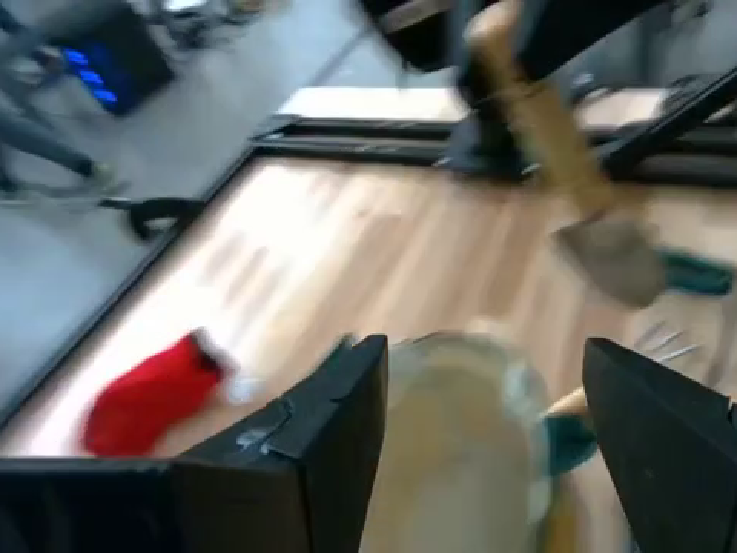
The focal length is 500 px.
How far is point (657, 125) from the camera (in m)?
0.485
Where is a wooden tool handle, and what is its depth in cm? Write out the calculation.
Position in the image: (532, 100)
Endpoints: (513, 125), (564, 99)
Apparent span = √((564 − 513)² + (125 − 99)²) = 57 px
Actual span ≈ 2.0 cm
Depth = focal length × actual span ÷ apparent span = 500 × 2.0 ÷ 57 = 17.5 cm
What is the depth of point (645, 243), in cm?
22.1
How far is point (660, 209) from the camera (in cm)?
50.5
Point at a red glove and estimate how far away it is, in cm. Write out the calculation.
Position in the image: (155, 397)
Endpoints: (126, 373), (171, 424)
Apparent span = √((171 − 126)² + (424 − 373)²) = 68 px
Actual span ≈ 5.7 cm
Depth = focal length × actual span ÷ apparent span = 500 × 5.7 ÷ 68 = 41.9 cm
